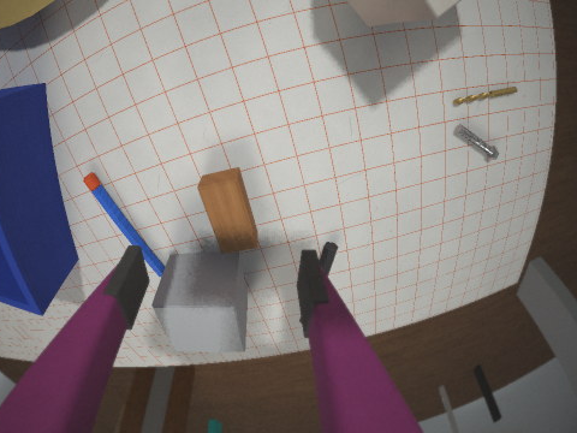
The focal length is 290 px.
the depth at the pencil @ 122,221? Around 150 millimetres.
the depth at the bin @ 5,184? Around 90 millimetres.
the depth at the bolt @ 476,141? Around 142 millimetres.
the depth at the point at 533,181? Around 167 millimetres.
